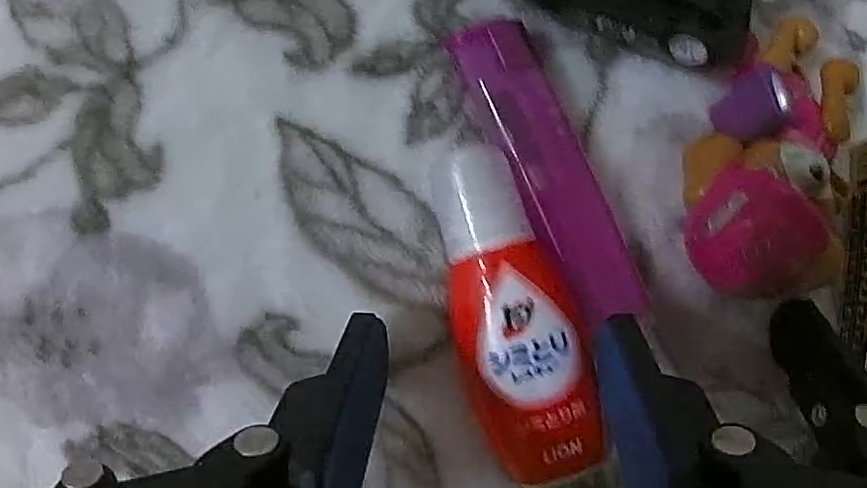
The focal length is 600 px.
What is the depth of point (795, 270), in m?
0.121
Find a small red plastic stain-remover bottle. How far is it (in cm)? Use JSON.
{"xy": [519, 335], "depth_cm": 11.8}
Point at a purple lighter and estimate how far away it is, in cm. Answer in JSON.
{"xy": [514, 104], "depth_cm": 13.9}
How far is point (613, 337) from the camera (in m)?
0.107
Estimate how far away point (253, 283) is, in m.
0.128
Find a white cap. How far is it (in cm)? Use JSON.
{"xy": [476, 196], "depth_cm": 12.7}
